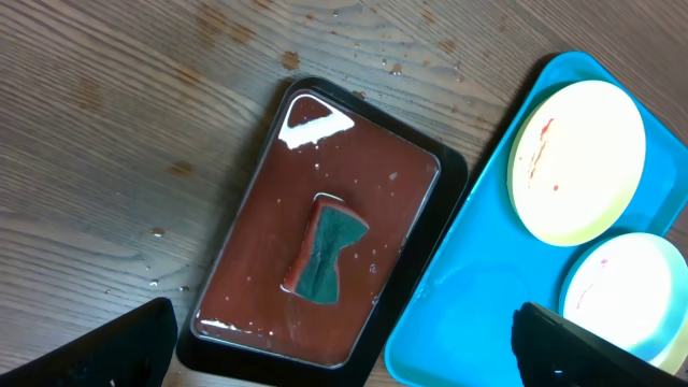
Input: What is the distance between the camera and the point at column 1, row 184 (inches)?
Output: Around 10.4 inches.
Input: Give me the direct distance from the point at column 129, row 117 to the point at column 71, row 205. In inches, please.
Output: Around 3.4 inches.
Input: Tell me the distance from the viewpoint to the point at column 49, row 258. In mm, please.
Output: Around 283 millimetres.
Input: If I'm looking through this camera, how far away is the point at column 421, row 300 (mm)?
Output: Around 392 millimetres.
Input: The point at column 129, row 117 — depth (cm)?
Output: Around 27.7 centimetres.
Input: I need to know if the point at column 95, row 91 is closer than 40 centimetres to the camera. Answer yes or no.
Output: Yes.
